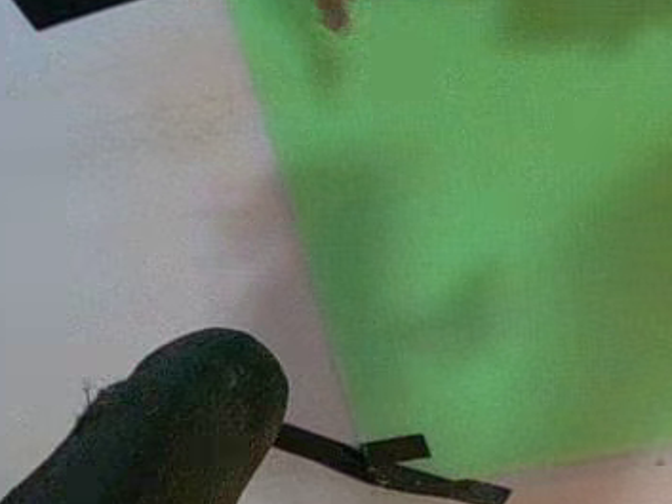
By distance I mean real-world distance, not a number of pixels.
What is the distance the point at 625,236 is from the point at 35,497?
0.257 meters

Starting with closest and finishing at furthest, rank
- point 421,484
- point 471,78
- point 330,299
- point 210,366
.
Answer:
point 210,366
point 471,78
point 330,299
point 421,484

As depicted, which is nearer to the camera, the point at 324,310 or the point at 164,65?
the point at 164,65

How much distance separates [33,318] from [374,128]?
15.0 cm

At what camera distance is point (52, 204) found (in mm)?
284

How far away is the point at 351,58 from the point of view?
25.6cm

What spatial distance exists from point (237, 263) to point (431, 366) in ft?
0.296

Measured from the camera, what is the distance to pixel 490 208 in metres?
0.281

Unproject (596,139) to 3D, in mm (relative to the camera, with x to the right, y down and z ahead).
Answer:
(92, -40, 267)

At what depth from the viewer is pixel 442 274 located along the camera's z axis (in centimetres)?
29.6

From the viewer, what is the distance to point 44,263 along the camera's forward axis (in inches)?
11.65

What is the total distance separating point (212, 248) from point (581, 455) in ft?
0.634

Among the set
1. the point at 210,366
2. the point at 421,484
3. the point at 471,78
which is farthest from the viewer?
the point at 421,484

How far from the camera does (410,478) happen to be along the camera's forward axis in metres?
0.350

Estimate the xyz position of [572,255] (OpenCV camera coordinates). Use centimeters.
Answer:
(9.1, 0.1, 29.1)

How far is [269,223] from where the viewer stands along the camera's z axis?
0.942 ft

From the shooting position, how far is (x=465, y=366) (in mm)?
318

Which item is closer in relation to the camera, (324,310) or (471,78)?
(471,78)

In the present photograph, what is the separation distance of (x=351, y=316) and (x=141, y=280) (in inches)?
3.13

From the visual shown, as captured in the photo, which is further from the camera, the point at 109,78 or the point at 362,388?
the point at 362,388

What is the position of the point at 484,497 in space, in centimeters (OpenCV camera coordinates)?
(7.1, 11.9, 35.8)

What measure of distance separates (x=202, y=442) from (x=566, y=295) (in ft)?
0.800

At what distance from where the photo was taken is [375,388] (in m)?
0.324
